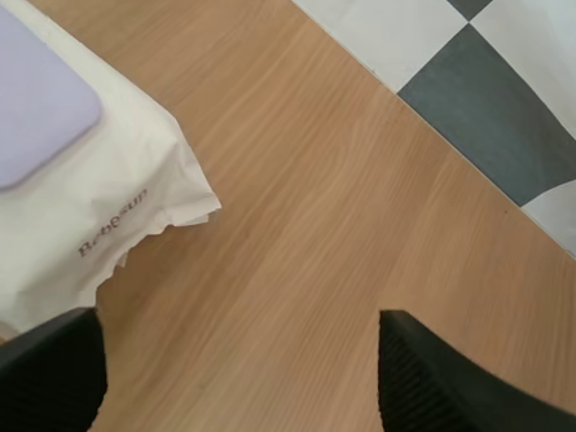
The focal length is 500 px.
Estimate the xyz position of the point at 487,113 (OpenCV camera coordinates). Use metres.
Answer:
(0.164, -0.085, 0.405)

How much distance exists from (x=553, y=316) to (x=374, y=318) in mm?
186

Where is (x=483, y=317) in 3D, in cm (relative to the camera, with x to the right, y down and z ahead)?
(14.9, 7.7, 38.2)

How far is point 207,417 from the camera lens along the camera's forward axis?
269 millimetres

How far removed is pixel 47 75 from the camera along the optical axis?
0.708 feet

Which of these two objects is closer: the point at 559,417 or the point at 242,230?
the point at 559,417

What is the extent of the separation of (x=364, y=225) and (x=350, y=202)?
0.020 metres

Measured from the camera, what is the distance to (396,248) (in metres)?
0.366

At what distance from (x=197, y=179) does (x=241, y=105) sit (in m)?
0.102

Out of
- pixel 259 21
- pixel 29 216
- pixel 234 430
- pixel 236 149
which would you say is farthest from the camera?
pixel 259 21

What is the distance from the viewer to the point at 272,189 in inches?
13.18

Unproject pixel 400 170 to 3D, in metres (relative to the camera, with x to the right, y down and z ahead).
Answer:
(0.089, -0.037, 0.394)

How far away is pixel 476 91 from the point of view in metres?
0.398

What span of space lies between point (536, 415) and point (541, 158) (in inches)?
15.32

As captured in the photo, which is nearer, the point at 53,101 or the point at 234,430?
the point at 53,101

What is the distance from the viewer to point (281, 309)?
0.309 metres

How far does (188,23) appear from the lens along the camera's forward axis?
34.8cm

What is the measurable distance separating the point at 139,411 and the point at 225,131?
0.578ft

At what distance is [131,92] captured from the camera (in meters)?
0.241

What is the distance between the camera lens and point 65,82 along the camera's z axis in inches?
8.66

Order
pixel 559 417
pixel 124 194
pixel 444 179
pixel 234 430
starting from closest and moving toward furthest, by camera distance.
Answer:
1. pixel 559 417
2. pixel 124 194
3. pixel 234 430
4. pixel 444 179

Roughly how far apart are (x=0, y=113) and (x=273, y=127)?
186 millimetres

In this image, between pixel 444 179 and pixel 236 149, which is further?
pixel 444 179
